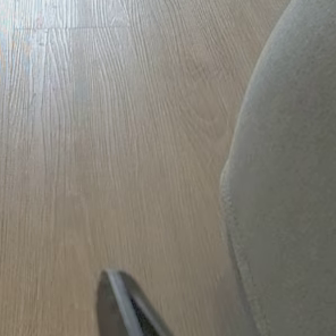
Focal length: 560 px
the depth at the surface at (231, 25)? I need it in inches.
36.7in
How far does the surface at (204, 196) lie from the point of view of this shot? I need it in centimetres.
65.6cm
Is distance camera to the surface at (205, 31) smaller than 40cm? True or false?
False
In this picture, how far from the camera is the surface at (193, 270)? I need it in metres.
0.579m
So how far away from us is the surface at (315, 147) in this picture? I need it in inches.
13.4in
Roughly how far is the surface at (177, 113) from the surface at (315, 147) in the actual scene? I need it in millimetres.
429mm
